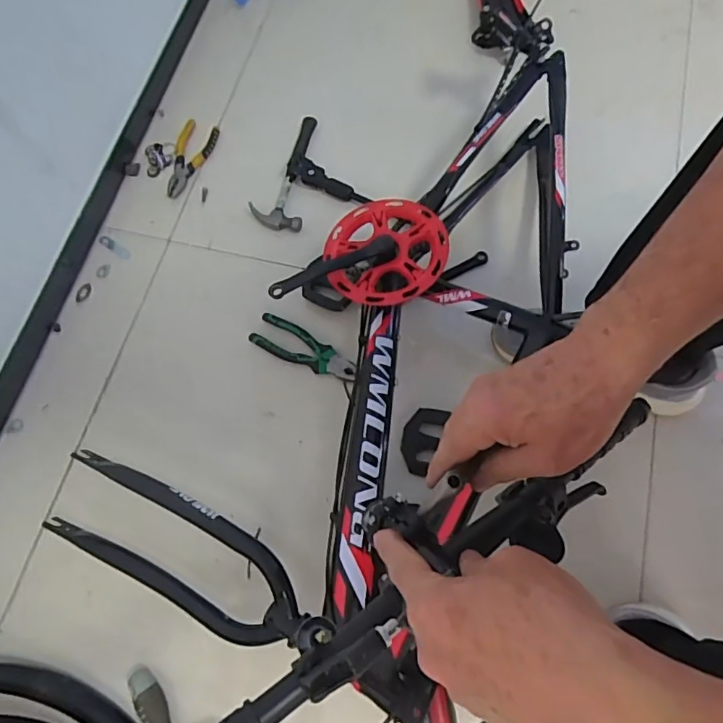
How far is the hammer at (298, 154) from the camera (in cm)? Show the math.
Edges: (306, 116), (289, 231)
Actual size across the view ≈ 19.6 cm
Apparent size = √((306 − 289)² + (231 − 116)²) = 116 px
Focal length ≈ 530 px
Depth = focal length × actual size ÷ apparent size = 530 × 19.6 ÷ 116 = 89.6 cm
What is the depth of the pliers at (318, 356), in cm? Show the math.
Edges: (252, 333), (351, 382)
Actual size across the view ≈ 16.5 cm
Apparent size = √((351 − 252)² + (382 − 333)²) = 110 px
Depth = focal length × actual size ÷ apparent size = 530 × 16.5 ÷ 110 = 79.5 cm
